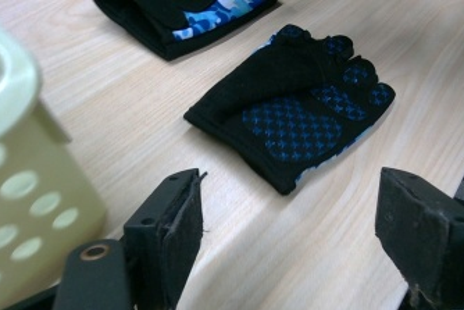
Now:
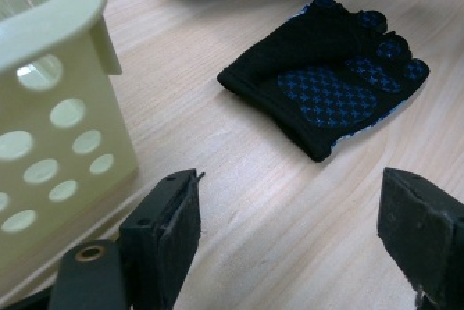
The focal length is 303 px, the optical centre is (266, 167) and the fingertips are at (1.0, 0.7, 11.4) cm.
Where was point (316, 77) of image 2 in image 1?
[281, 110]
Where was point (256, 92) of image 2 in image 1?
[221, 130]
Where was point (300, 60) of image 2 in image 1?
[265, 94]
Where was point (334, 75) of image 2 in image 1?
[299, 106]
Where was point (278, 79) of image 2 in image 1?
[243, 115]
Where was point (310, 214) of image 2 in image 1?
[277, 249]
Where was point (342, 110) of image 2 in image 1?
[307, 142]
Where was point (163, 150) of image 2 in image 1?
[132, 193]
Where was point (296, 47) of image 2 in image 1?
[260, 82]
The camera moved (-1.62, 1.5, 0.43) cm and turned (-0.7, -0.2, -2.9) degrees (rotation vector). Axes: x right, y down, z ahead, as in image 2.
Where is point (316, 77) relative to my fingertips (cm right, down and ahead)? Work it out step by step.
In image 1: (281, 110)
Lens distortion: small
Corrected for the turn = (281, 110) rotated by (0.7, 0.2, 2.9) degrees = (285, 107)
Disparity in x = 285 - 316 = -31 px
Pixels from centre = 285 - 266 = 19 px
Depth = (focal length × move right - pixels from centre × move ahead) / disparity = (303 × (-1.62) - 19 × 0.43) / (-31) = (-490.86 - 8.17) / (-31) = -499.03 / (-31) = 16.1 cm
Right of the camera = (x - centre x) × depth / focal length = (316 - 266) × 16.1 / 303 = 2.7 cm
Down from the camera = (y - centre y) × depth / focal length = (77 - 167) × 16.1 / 303 = -4.8 cm
From the fingertips = (right, down, depth) - fingertips = (2.7, -4.8, 16.1) - (1.0, 0.7, 11.4) = (1.7, -5.5, 4.7) cm
Between the fingers? no
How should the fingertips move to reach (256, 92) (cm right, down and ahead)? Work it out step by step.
In image 1: (221, 130)
Lens distortion: small
Corrected for the turn = (221, 130) rotated by (0.7, 0.2, 2.9) degrees = (224, 124)
Disparity in x = 224 - 256 = -32 px
Pixels from centre = 224 - 266 = -42 px
Depth = (focal length × move right - pixels from centre × move ahead) / disparity = (303 × (-1.62) - (-42) × 0.43) / (-32) = (-490.86 - (-18.06)) / (-32) = -472.8 / (-32) = 14.8 cm
Right of the camera = (x - centre x) × depth / focal length = (256 - 266) × 14.8 / 303 = -0.5 cm
Down from the camera = (y - centre y) × depth / focal length = (92 - 167) × 14.8 / 303 = -3.7 cm
From the fingertips = (right, down, depth) - fingertips = (-0.5, -3.7, 14.8) - (1.0, 0.7, 11.4) = (-1.5, -4.4, 3.4) cm
Between the fingers? no
